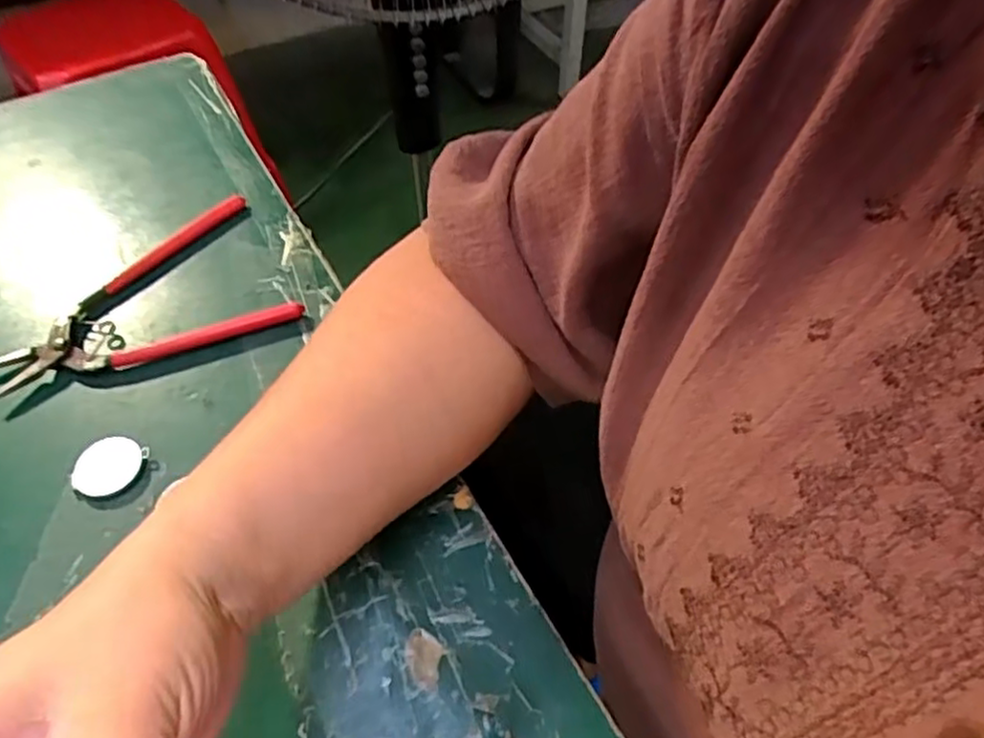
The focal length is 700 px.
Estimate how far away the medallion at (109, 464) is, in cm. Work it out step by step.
Opposite edges: (72, 467), (145, 467)
Real size ≈ 3.3 cm
Size in the image = 145 − 72 = 73 px
Depth = focal length × real size ÷ size in the image = 700 × 3.3 ÷ 73 = 31.6 cm
